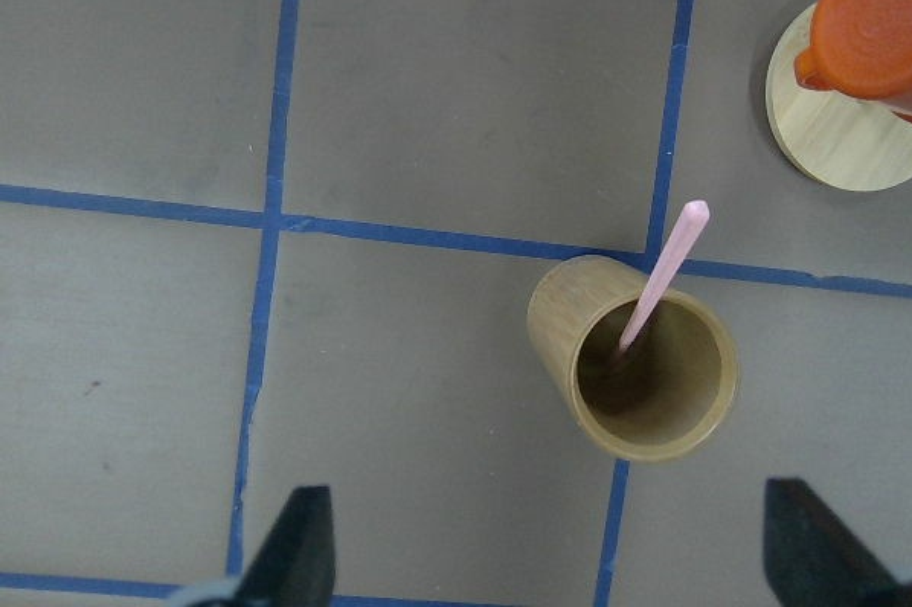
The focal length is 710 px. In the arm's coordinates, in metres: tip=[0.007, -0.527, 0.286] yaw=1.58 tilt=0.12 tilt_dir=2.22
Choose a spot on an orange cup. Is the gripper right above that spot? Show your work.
Orange cup: pixel (892, 28)
Where the gripper would land: (467, 317)
Offset right in the image ≈ 0.169 m
Offset up in the image ≈ 0.136 m
Image right, in the arm's axes = (cos(yaw), sin(yaw)) = (cos(1.58), sin(1.58)) = (-0.009, 1.000)
Image up, in the arm's axes = (-sin(yaw), cos(yaw)) = (-1.000, -0.009)
Move = offset right · image right + offset up · image up = 0.169 · (-0.009, 1.000) + 0.136 · (-1.000, -0.009) = (-0.138, 0.168) m
Goal = tip + move = (0.007, -0.527) + (-0.138, 0.168) = (-0.131, -0.359) m
Distance to move = √((-0.138)² + 0.168²) = 0.217 m
Lined up (within 0.02 m)? 0.217 ≥ 0.02, so no
